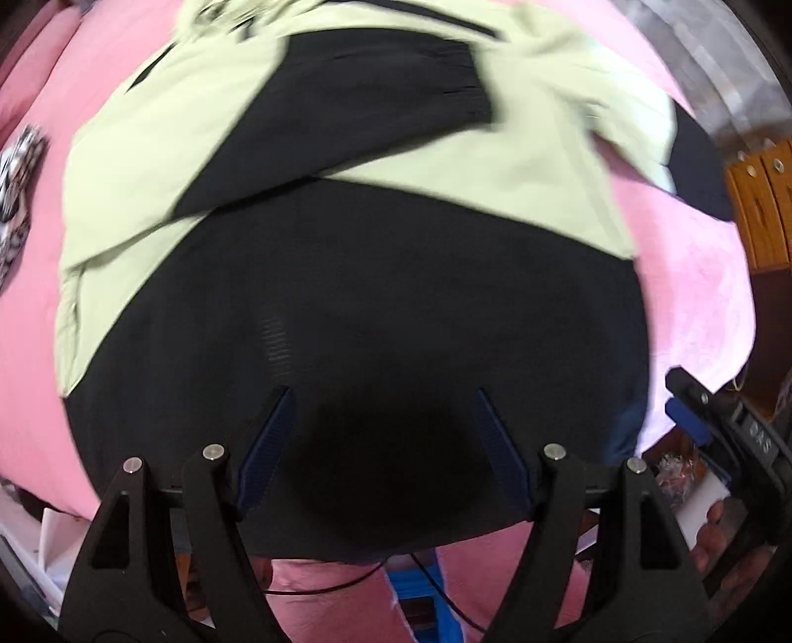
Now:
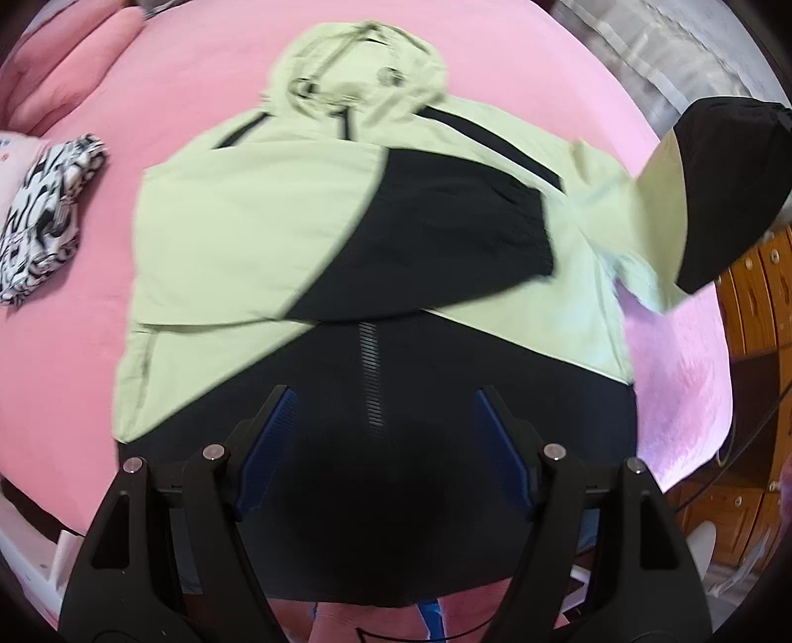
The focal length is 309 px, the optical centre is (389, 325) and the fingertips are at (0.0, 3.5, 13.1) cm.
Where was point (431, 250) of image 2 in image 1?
[331, 111]
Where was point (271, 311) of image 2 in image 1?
[162, 213]
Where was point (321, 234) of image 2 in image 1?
[211, 127]
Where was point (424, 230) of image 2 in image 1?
[324, 94]
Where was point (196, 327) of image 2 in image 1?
[106, 255]
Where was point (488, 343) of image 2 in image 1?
[420, 207]
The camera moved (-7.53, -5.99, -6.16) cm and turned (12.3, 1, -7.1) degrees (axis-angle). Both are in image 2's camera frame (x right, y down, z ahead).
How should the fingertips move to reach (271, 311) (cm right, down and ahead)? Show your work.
Match in image 1: (162, 213)
Lens distortion: too large to triangulate
Depth by eye ~ 27.6 cm
Right of the camera ~ -11.1 cm
Down from the camera ~ -1.3 cm
From the fingertips = (right, down, depth) - fingertips = (-11.1, -1.3, 27.6) - (0.0, 3.5, 13.1) = (-11.1, -4.8, 14.5) cm
Is that point where the fingertips would close? no
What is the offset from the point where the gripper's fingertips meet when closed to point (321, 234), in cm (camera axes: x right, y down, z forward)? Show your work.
Match in image 1: (211, 127)
Lens distortion: too large to triangulate
Depth by eye ~ 29.9 cm
Right of the camera ~ -6.9 cm
Down from the camera ~ -9.2 cm
From the fingertips = (right, down, depth) - fingertips = (-6.9, -9.2, 29.9) - (0.0, 3.5, 13.1) = (-6.9, -12.7, 16.8) cm
Is that point where the fingertips would close? no
